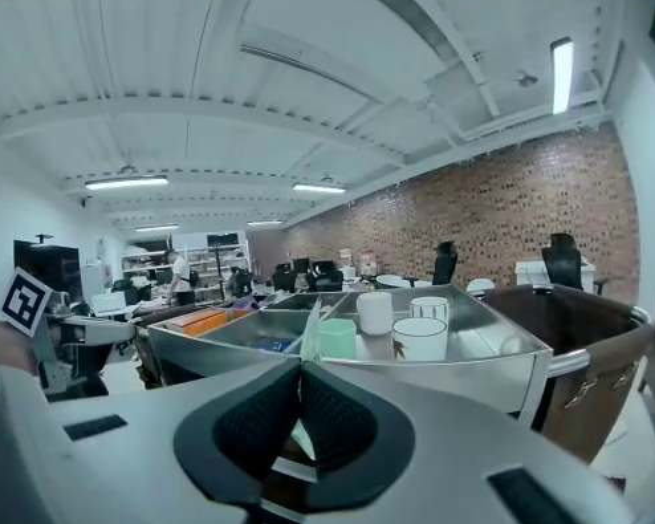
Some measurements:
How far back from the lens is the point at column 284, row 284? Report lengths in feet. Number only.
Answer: 11
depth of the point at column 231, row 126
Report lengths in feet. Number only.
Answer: 6
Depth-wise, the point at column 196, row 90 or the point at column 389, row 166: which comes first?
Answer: point at column 196, row 90
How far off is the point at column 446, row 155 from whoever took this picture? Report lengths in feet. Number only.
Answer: 9
